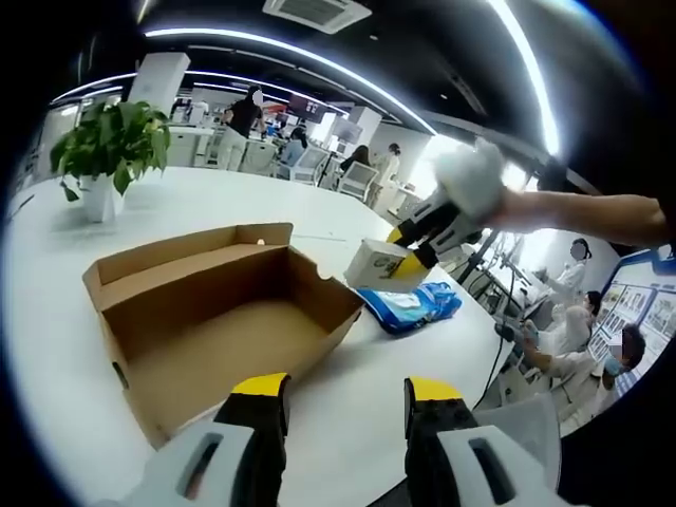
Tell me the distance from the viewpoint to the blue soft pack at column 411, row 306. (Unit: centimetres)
I'd say 43 cm.
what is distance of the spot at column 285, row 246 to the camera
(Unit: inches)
Maybe 13 in.
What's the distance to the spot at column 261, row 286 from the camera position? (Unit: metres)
Approximately 0.33 m.
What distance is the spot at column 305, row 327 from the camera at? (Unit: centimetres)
Around 33 cm.
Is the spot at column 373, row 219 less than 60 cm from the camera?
nope
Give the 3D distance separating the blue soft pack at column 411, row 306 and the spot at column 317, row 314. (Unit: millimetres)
approx 195 mm
